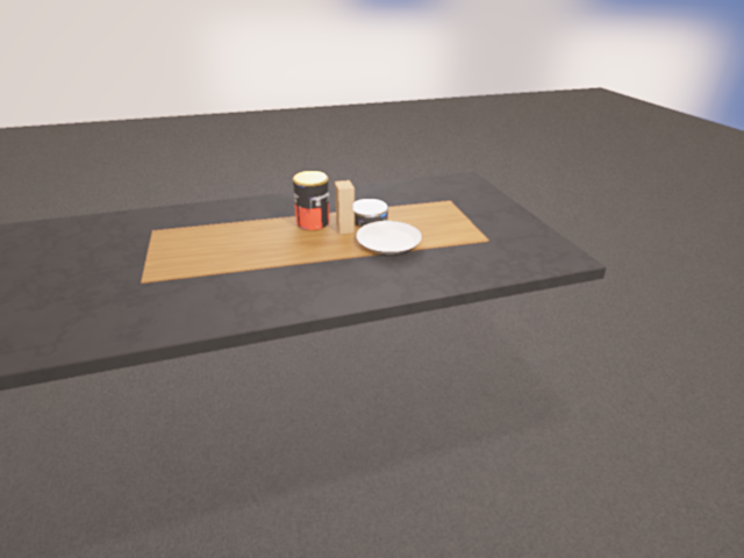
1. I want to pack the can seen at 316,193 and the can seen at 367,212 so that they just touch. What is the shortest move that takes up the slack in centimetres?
4.7
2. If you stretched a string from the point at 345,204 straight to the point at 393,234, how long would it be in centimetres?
12.1
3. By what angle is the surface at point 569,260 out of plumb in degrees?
90
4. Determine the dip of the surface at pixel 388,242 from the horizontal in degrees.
0
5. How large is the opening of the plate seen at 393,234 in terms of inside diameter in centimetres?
13.0
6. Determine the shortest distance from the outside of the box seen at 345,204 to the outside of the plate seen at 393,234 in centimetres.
2.0
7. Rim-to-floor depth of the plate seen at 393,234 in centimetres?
1.3
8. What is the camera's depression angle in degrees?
32
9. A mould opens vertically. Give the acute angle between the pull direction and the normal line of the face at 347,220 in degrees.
90
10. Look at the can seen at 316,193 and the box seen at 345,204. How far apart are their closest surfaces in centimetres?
1.6
